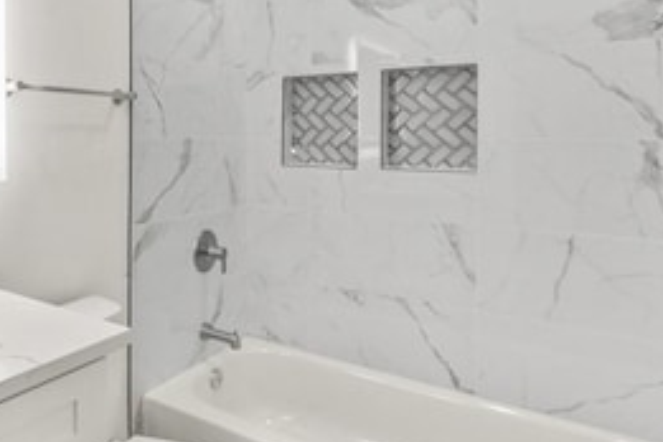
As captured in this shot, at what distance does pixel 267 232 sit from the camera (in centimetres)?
253

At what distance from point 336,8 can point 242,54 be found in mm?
411

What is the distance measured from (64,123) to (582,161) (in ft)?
5.14

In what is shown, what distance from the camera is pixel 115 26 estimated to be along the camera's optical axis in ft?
5.43

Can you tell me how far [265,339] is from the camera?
260 centimetres

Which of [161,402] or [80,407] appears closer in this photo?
[80,407]

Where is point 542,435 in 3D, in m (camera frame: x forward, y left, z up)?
(2.18, -0.56, -0.62)

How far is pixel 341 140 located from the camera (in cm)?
245

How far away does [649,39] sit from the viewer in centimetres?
201

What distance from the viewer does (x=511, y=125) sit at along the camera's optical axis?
2.17 m

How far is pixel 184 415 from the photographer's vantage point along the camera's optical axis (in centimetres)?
190

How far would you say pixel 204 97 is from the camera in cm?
219

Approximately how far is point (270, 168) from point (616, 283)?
3.81 feet

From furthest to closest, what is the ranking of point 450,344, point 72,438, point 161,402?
point 450,344, point 161,402, point 72,438

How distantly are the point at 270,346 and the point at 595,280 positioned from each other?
44.1 inches

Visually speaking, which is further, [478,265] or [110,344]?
[478,265]

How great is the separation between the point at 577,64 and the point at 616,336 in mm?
816

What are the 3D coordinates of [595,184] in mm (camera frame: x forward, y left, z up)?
(2123, -728, 136)

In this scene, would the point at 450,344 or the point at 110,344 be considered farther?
the point at 450,344

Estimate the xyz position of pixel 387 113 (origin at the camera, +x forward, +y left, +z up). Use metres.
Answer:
(2.32, -0.17, 0.41)

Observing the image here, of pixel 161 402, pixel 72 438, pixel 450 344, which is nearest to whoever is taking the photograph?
pixel 72 438

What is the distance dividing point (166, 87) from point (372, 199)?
87 cm

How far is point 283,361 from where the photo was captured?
96.5 inches
